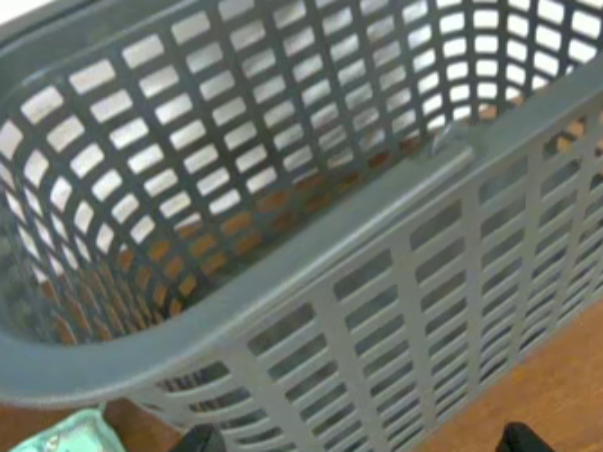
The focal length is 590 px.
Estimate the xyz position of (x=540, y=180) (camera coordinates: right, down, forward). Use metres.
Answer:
(0.103, -0.019, 0.240)

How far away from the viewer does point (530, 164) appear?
22.5 centimetres

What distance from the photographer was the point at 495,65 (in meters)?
0.511

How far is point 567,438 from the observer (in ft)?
1.230

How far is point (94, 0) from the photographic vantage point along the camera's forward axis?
354mm

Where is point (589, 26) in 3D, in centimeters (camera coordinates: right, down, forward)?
(22.1, -15.4, 42.8)

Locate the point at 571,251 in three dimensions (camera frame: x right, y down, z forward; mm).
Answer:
(154, 14, 315)

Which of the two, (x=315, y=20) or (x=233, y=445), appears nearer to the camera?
(x=233, y=445)

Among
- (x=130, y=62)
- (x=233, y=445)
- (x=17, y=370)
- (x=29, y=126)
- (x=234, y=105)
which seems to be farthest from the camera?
(x=234, y=105)

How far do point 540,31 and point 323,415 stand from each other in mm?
371

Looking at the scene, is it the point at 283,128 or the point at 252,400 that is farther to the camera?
the point at 283,128

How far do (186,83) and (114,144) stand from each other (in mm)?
60

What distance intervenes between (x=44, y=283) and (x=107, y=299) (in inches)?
3.34

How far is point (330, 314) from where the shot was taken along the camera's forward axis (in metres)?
0.216

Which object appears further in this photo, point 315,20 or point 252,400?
point 315,20

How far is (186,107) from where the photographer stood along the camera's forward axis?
1.370 ft

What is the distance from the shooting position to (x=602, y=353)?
40.7cm

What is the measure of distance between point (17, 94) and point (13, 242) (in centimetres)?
11.0

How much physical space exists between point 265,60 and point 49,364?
28.3cm

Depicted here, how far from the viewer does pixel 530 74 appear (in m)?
0.479

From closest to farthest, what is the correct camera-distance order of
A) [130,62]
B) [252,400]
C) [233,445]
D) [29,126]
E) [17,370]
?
[17,370], [252,400], [233,445], [29,126], [130,62]

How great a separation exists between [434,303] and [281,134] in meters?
0.230

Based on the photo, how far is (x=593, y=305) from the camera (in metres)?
0.428
